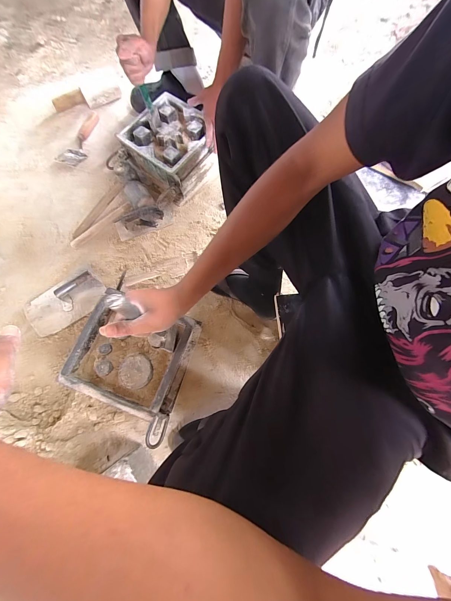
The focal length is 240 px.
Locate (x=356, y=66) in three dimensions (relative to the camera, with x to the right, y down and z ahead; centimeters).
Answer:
(53.2, -95.4, 101.0)

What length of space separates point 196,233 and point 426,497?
930mm

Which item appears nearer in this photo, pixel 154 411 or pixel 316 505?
pixel 316 505

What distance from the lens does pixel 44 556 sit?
11.2cm

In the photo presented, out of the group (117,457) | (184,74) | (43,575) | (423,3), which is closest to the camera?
(43,575)

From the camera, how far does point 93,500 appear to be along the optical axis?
0.129 metres

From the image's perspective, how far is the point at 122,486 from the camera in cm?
14.4

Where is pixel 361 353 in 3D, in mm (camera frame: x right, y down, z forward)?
(169, 66, 308)

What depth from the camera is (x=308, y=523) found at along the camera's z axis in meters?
0.209

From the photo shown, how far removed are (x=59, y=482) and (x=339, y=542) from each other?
0.229 meters

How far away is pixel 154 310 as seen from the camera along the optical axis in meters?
0.348

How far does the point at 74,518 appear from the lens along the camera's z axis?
4.77 inches

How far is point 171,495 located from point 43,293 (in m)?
0.751

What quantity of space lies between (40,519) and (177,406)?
53.8 cm

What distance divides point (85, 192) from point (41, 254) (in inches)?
9.79

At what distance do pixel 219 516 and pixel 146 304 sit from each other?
10.38 inches

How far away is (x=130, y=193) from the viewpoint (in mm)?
718

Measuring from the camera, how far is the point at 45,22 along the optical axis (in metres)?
1.026

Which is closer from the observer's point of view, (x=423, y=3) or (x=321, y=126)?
(x=321, y=126)

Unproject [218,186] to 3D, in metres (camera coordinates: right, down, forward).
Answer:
(-0.025, -0.388, 0.828)

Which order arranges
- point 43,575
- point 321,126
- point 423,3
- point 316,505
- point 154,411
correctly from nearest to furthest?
point 43,575
point 316,505
point 321,126
point 154,411
point 423,3

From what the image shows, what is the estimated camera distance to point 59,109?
0.839 m

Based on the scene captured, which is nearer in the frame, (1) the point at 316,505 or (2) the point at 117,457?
(1) the point at 316,505
